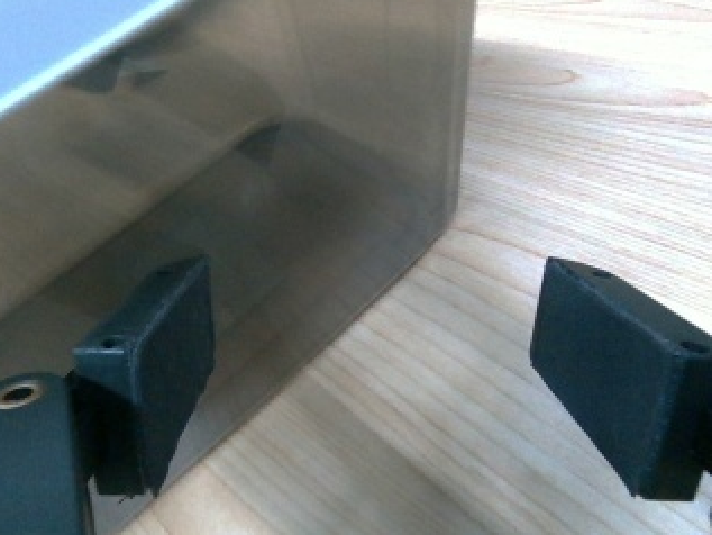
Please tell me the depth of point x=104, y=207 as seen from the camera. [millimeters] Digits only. 74
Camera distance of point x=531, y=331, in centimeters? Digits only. 15.0
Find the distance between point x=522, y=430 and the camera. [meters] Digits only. 0.133
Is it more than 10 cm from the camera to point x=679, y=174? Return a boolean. true
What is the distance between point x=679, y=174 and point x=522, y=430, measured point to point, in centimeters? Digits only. 10.8
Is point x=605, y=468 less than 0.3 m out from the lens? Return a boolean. true
